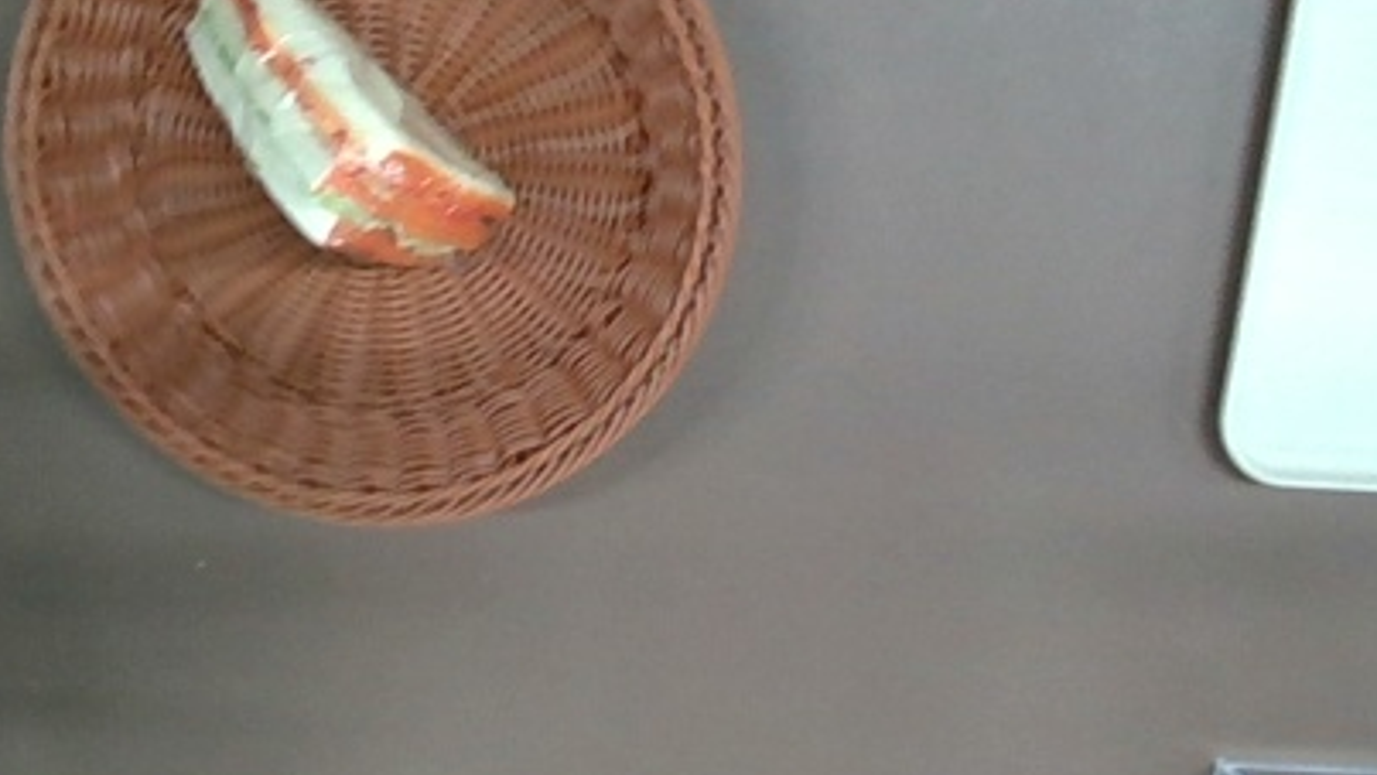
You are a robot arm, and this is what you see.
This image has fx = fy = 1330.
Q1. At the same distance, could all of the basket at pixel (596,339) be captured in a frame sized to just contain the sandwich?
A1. no

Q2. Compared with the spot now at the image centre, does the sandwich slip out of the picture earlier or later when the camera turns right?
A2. earlier

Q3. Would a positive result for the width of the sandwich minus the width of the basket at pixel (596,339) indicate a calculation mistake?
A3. yes

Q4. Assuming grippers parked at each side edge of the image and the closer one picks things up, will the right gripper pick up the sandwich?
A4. no

